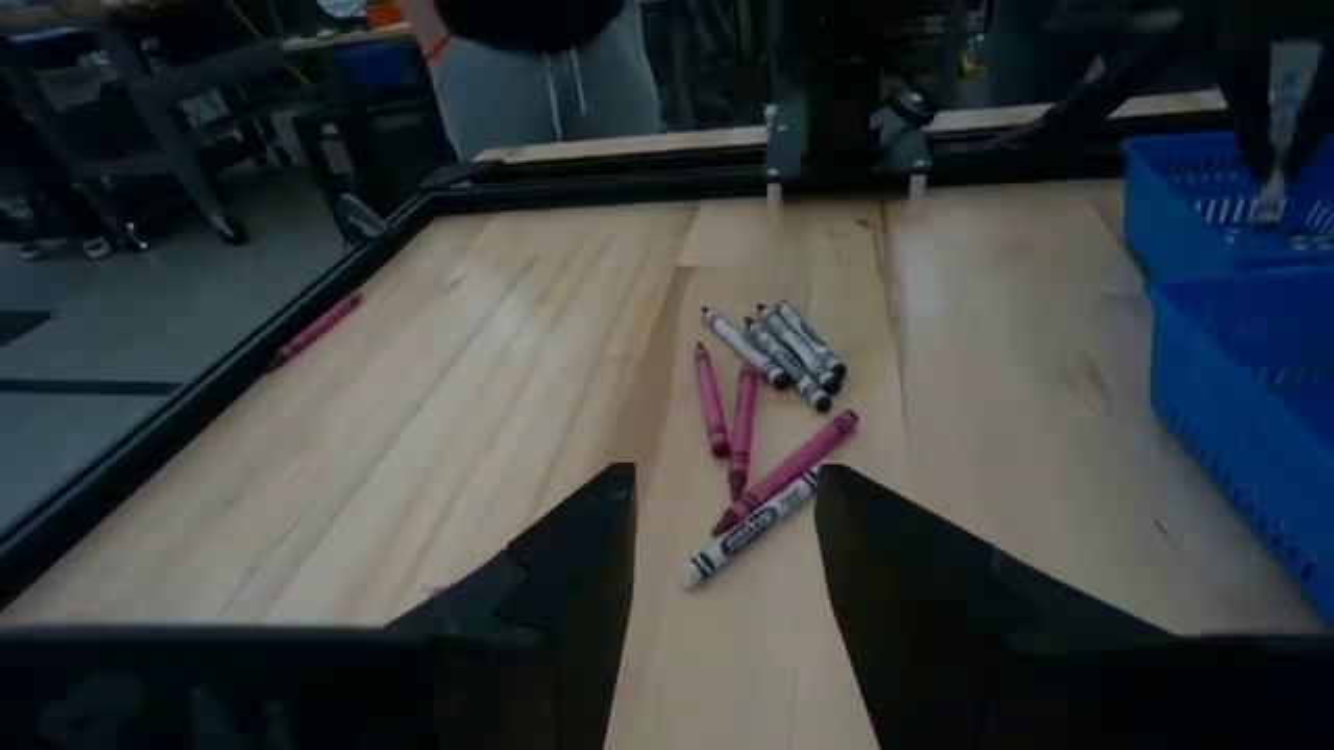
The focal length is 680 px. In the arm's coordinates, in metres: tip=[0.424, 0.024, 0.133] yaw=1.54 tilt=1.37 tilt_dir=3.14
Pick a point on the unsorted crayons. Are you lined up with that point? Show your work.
Unsorted crayons: pixel (743, 419)
Going straight down, the gripper lands: below the picture
Gap right in the picture ≈ 0.008 m
Gap up in the picture ≈ 0.179 m
Picture right, in the arm's axes = (cos(yaw), sin(yaw)) = (cos(1.54), sin(1.54)) = (0.031, 1.000)
Picture up, in the arm's axes = (-sin(yaw), cos(yaw)) = (-1.000, 0.031)
Move = gap right × picture right + gap up × picture up = 0.008 × (0.031, 1.000) + 0.179 × (-1.000, 0.031) = (-0.179, 0.014) m
Goal = tip + move = (0.424, 0.024) + (-0.179, 0.014) = (0.245, 0.038) m
Distance to move = √((-0.179)² + 0.014²) = 0.180 m
Lined up (within 0.02 m)? 0.180 ≥ 0.02, so no
